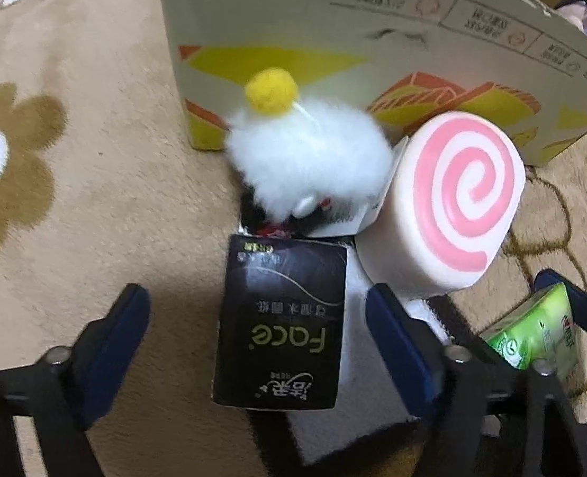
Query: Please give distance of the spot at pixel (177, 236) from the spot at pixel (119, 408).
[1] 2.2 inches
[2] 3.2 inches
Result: 2
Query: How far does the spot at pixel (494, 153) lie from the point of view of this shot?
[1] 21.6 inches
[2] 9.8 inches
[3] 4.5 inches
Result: 3
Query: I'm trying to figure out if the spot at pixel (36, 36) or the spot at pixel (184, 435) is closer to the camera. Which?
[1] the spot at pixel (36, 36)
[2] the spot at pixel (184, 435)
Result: 2
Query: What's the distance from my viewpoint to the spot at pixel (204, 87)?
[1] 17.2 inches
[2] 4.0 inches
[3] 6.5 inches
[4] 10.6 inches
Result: 2
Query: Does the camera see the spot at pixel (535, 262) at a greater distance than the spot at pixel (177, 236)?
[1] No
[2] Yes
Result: 2
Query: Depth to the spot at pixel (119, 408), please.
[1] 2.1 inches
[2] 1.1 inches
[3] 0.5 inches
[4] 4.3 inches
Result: 4
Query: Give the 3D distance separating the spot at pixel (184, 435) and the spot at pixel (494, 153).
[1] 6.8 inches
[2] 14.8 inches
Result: 1
